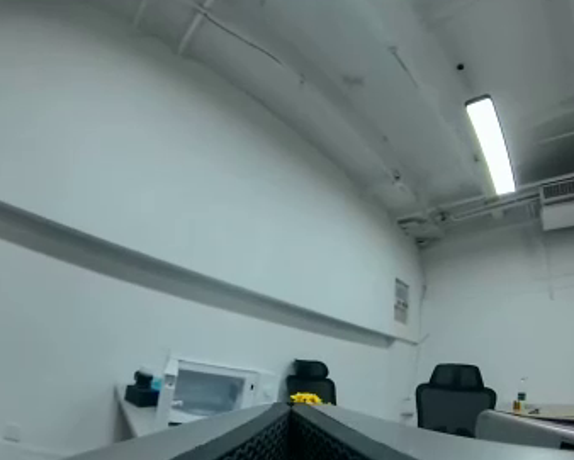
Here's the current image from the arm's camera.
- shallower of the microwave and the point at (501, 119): microwave
